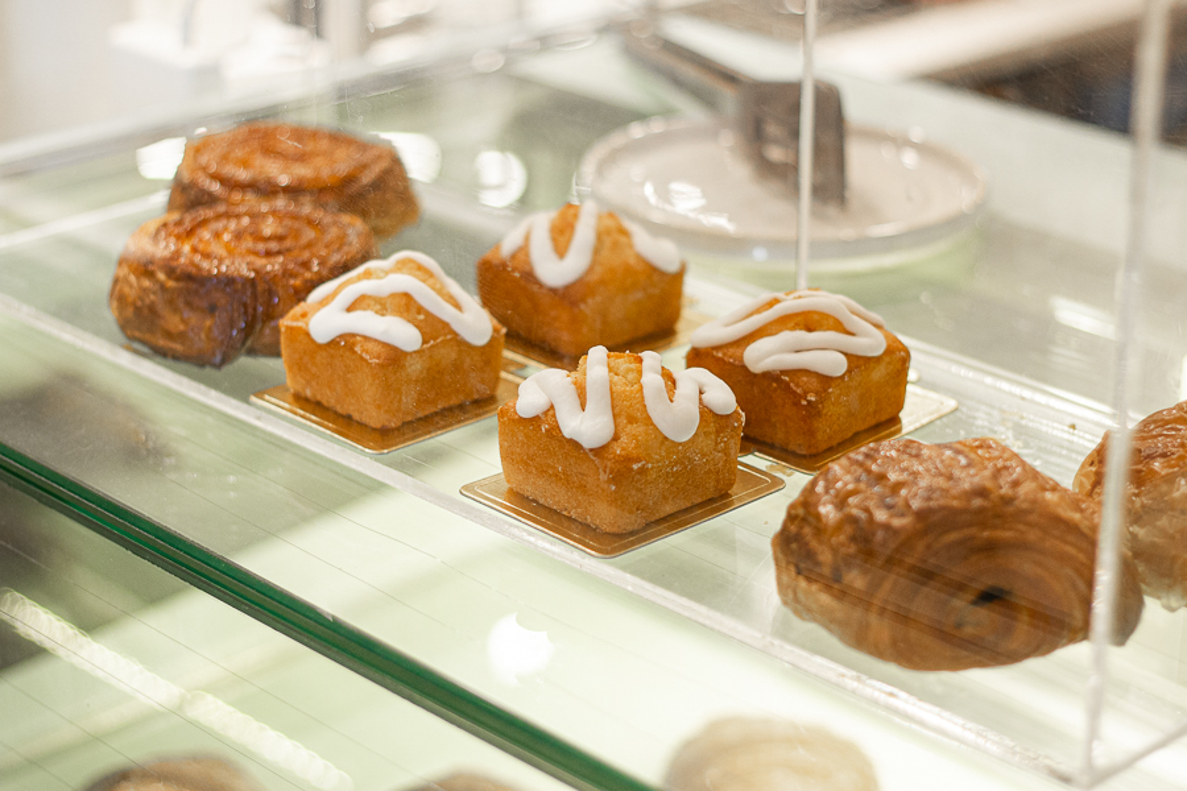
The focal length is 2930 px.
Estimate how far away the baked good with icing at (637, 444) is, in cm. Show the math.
Endpoints: (498, 440), (740, 440)
Real size ≈ 6.5 cm
Size in the image = 740 − 498 = 242 px
Depth = focal length × real size / size in the image = 2930 × 6.5 / 242 = 78.7 cm
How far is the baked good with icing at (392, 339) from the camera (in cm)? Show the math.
Endpoints: (280, 339), (504, 339)
Real size ≈ 6.5 cm
Size in the image = 504 − 280 = 224 px
Depth = focal length × real size / size in the image = 2930 × 6.5 / 224 = 85.0 cm
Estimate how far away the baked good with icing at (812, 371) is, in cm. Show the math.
Endpoints: (686, 363), (909, 363)
Real size ≈ 6.2 cm
Size in the image = 909 − 686 = 223 px
Depth = focal length × real size / size in the image = 2930 × 6.2 / 223 = 81.5 cm
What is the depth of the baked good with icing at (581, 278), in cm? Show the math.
Endpoints: (477, 275), (684, 275)
Real size ≈ 6.2 cm
Size in the image = 684 − 477 = 207 px
Depth = focal length × real size / size in the image = 2930 × 6.2 / 207 = 87.8 cm
